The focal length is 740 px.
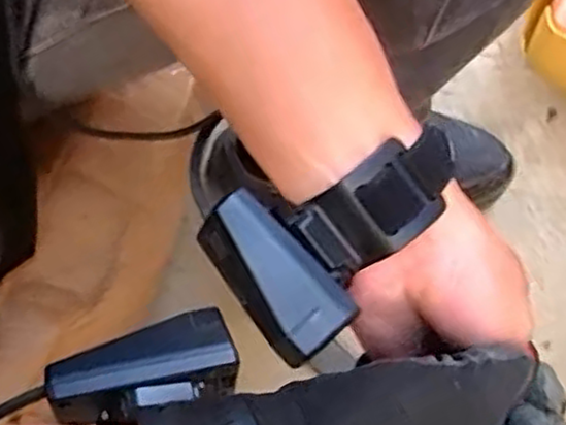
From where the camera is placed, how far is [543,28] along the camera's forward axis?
0.677 meters

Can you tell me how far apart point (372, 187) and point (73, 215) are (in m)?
0.267

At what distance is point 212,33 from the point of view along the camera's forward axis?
0.274 meters

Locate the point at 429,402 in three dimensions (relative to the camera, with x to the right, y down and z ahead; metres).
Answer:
(0.048, 0.063, 0.246)

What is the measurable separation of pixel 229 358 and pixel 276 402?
3.6 centimetres

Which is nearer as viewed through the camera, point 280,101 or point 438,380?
point 438,380

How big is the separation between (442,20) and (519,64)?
1.365 feet

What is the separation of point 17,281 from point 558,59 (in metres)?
0.516

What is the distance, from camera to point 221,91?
28.9 cm

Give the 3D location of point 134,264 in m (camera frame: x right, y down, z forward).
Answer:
(-0.103, 0.036, 0.498)

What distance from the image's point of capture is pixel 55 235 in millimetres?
477

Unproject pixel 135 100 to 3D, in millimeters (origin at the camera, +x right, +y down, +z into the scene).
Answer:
(-105, -78, 519)

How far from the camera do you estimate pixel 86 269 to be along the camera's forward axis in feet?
1.582

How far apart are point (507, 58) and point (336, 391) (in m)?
0.637

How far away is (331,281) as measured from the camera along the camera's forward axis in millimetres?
289

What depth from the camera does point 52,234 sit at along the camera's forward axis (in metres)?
0.476

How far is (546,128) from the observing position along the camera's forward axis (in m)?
0.783

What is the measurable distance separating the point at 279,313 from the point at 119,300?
0.234 metres

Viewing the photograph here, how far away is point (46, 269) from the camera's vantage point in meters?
0.466
